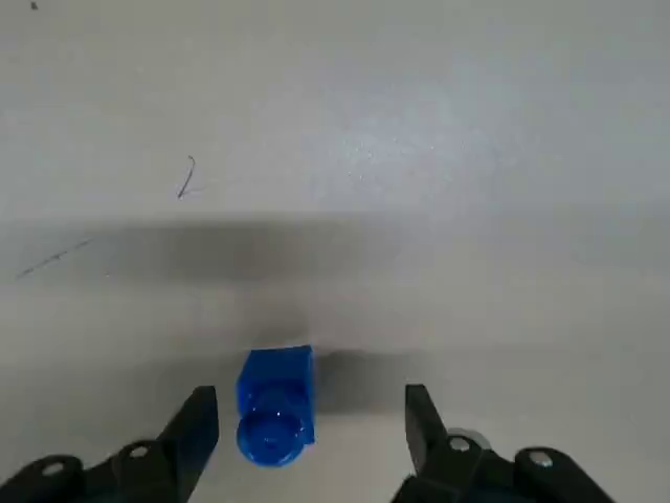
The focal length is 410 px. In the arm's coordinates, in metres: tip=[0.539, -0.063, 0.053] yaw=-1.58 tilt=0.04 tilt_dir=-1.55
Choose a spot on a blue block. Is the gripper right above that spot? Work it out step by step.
Blue block: pixel (274, 403)
Spot straight below the gripper: (314, 377)
Gap right in the image ≈ -0.014 m
Gap up in the image ≈ 0.000 m
Image right, in the arm's axes = (cos(yaw), sin(yaw)) = (cos(-1.58), sin(-1.58)) = (-0.009, -1.000)
Image up, in the arm's axes = (-sin(yaw), cos(yaw)) = (1.000, -0.009)
Move = gap right * image right + gap up * image up = -0.014 * (-0.009, -1.000) + 0.000 * (1.000, -0.009) = (0.000, 0.014) m
New position = tip + move = (0.539, -0.063) + (0.000, 0.014) = (0.539, -0.049) m
Distance to move = sqrt(0.000^2 + 0.014^2) = 0.014 m
Lined up (within 0.02 m)? 0.014 < 0.02, so yes
